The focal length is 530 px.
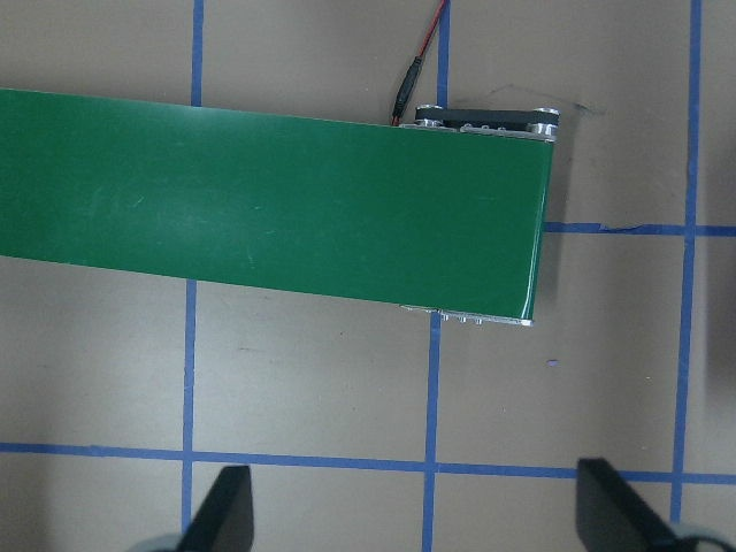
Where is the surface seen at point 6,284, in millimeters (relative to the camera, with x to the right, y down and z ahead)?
(-381, 13, 546)

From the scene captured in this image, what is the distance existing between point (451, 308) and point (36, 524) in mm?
493

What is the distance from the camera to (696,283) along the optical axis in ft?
1.695

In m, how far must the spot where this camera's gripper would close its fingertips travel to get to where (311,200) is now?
0.330

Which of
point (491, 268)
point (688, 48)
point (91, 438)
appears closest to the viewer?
point (491, 268)

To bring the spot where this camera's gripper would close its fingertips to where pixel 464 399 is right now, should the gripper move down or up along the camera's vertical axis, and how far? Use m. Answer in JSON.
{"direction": "down", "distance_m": 0.067}

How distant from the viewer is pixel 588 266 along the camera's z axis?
521 mm

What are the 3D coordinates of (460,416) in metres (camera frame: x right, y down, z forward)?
(0.085, 0.144, 0.531)

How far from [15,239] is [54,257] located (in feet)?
0.129

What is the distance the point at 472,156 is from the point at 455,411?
0.250m

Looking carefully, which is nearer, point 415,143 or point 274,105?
point 415,143

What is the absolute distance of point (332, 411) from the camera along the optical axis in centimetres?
53.6

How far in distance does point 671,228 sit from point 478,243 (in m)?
0.210

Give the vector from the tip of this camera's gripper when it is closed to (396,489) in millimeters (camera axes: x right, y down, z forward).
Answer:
(11, 159, 377)

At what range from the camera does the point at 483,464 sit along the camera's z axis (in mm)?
532

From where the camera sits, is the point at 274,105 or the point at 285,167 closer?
the point at 285,167

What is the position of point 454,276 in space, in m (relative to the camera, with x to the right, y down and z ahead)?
(0.068, 0.003, 0.454)

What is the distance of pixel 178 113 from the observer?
462mm

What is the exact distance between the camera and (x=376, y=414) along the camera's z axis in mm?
534

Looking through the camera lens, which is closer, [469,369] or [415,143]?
[415,143]

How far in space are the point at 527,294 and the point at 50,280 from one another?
1.549 ft

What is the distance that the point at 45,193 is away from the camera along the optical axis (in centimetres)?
46.6

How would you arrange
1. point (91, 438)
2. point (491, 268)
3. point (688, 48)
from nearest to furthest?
point (491, 268), point (688, 48), point (91, 438)

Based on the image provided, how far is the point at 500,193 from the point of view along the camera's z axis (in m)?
0.451

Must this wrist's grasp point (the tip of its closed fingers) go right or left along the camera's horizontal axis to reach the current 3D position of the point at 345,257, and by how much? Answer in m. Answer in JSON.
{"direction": "left", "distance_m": 0.036}

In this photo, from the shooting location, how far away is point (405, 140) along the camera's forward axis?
1.488ft

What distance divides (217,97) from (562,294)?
39.5 cm
